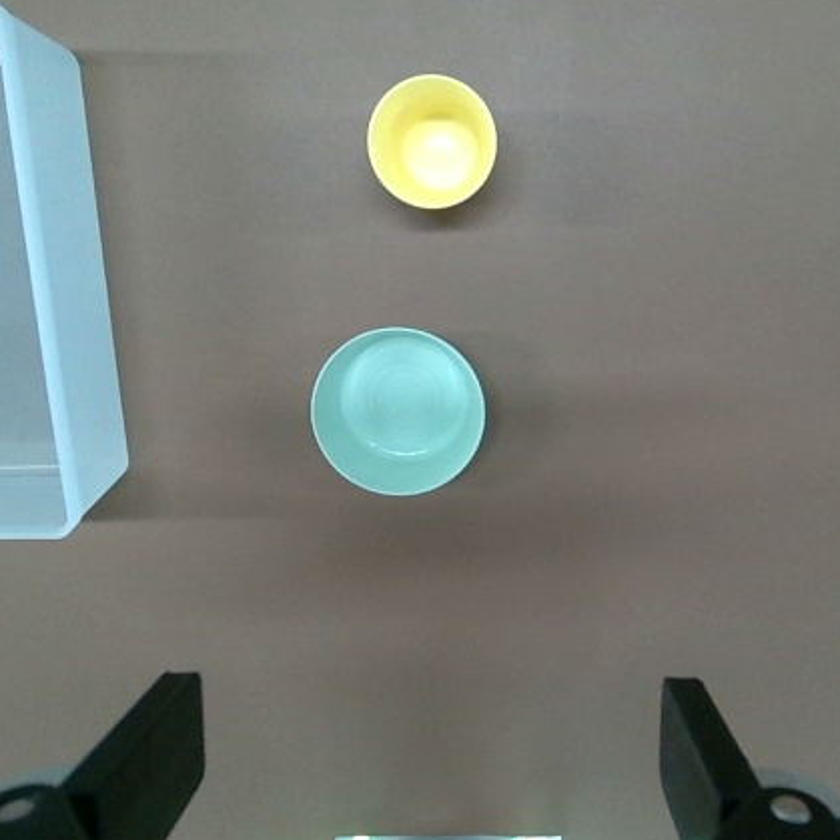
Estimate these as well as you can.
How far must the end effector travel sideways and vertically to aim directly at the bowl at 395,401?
2.3 inches to the left and 0.8 inches up should do it.

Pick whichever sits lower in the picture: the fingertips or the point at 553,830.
In the picture, the point at 553,830 appears lower than the fingertips.

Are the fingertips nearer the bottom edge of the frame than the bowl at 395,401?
Yes.

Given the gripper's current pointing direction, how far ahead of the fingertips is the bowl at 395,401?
The bowl at 395,401 is 16.8 inches ahead.

